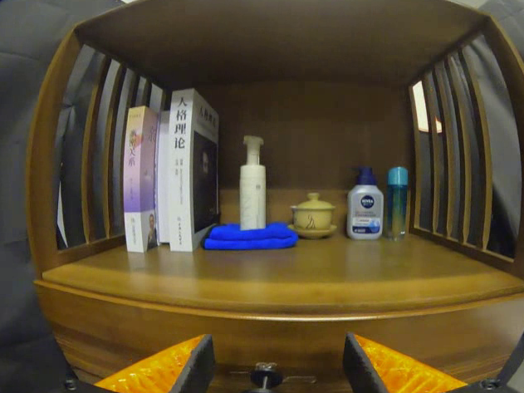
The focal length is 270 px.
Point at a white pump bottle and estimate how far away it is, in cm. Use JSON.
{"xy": [252, 184], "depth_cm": 42.7}
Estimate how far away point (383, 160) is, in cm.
51.9
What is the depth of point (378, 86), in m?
0.493
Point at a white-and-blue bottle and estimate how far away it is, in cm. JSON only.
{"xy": [365, 206], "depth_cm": 44.2}
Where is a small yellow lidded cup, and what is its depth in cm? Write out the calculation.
Pixel: (314, 217)
Edges: (292, 216), (333, 216)
Apparent size = 333 - 292 = 41 px
Real size ~ 6.8 cm
Distance = focal length * real size / apparent size = 270 * 6.8 / 41 = 44.8 cm
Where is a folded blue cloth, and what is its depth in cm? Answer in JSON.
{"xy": [250, 237], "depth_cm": 37.9}
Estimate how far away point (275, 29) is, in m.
0.290
